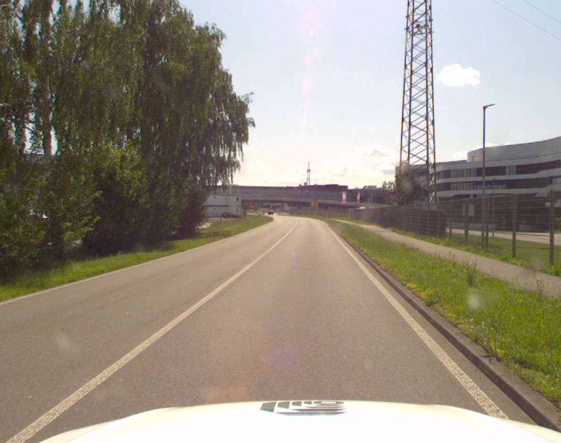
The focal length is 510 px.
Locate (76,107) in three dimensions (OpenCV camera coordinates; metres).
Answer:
(-6.69, -3.72, 16.89)

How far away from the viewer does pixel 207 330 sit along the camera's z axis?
260 inches

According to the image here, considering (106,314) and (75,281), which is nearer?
(106,314)

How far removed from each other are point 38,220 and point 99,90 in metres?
4.21

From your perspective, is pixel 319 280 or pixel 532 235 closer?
pixel 319 280

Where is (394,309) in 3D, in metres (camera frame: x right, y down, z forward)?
(1.75, 1.32, 7.77)

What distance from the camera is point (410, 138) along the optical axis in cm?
6054

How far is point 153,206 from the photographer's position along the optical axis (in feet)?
69.1

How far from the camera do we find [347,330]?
638 centimetres

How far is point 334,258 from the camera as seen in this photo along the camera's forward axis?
1628cm

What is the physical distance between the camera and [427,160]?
59421 mm

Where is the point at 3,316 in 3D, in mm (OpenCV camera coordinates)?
(-4100, 1393, 7742)

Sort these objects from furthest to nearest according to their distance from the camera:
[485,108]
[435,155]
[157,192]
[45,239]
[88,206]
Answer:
[435,155]
[485,108]
[157,192]
[88,206]
[45,239]

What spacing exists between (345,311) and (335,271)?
17.0 feet

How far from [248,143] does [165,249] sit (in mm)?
22185

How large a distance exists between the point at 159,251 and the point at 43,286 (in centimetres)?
883

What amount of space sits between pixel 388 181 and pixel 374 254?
3390 centimetres

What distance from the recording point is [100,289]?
10249mm

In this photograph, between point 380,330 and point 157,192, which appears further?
point 157,192

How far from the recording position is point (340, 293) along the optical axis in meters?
9.37

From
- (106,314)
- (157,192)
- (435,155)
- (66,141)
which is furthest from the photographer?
(435,155)

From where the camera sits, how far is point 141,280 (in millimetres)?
11877

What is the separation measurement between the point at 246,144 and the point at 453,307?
1410 inches
